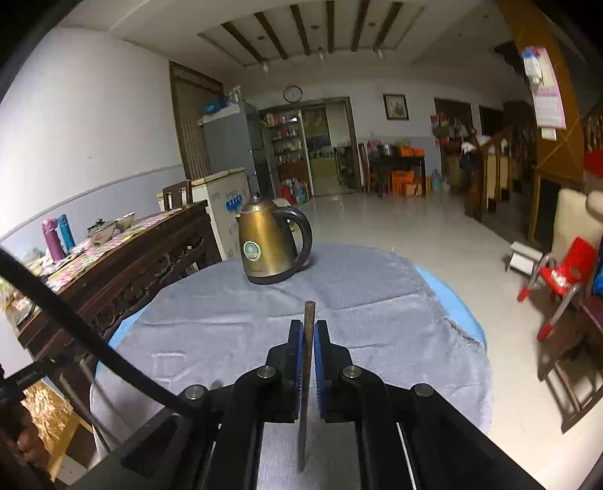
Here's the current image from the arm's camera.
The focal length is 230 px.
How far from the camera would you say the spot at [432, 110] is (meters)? roughly 3.411 m
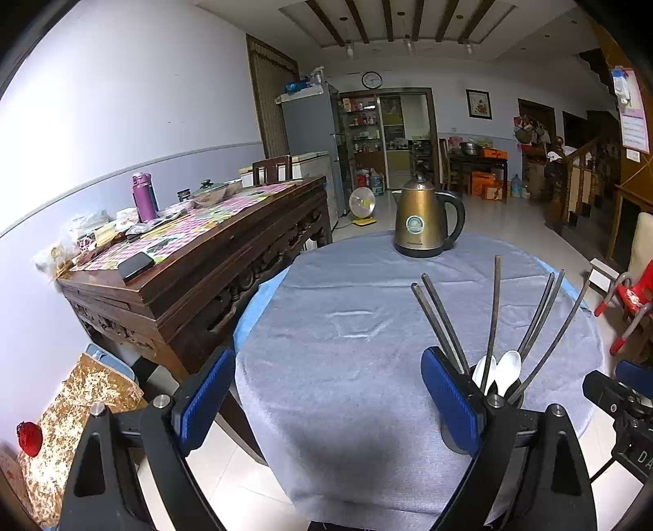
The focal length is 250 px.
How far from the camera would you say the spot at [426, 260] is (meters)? roughly 0.664 m
